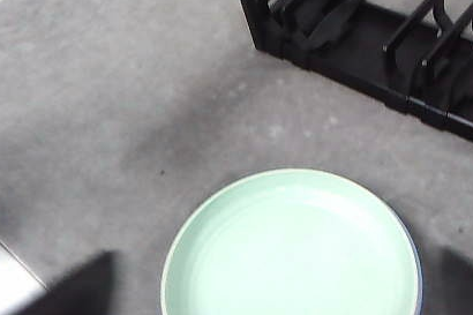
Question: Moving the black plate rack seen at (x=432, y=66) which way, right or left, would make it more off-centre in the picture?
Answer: right

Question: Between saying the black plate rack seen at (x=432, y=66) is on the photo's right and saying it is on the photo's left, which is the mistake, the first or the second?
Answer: the second

